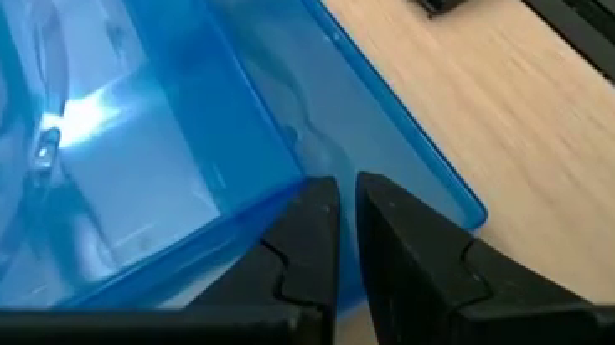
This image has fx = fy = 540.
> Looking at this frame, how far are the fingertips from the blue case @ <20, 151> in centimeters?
6.8 centimetres
